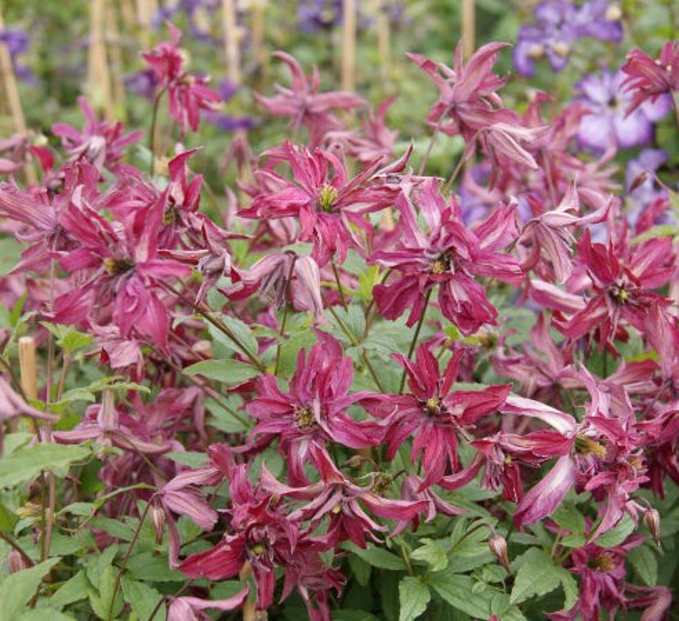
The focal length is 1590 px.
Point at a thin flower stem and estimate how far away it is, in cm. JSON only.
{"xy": [215, 324], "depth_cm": 62.8}
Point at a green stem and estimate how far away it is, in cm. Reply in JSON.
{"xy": [416, 338], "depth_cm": 65.4}
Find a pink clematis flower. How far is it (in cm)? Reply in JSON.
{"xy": [325, 198], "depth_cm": 61.6}
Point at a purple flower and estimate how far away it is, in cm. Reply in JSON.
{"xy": [614, 113], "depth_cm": 114.4}
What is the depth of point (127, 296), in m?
0.565
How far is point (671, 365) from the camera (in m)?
0.667
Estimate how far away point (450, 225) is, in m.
0.591
